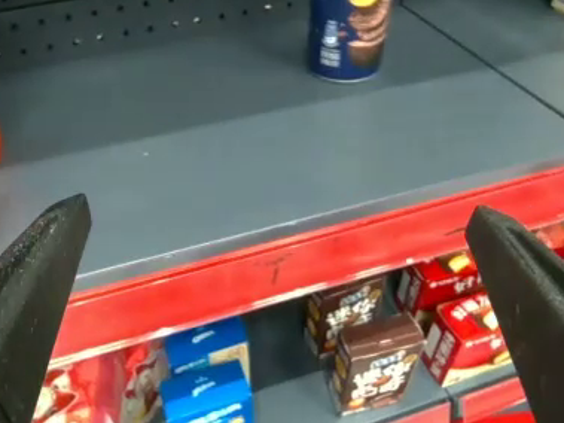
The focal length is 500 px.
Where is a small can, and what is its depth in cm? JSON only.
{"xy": [340, 30], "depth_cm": 39.6}
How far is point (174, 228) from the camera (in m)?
0.31
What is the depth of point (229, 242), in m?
0.30
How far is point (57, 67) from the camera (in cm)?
45.7
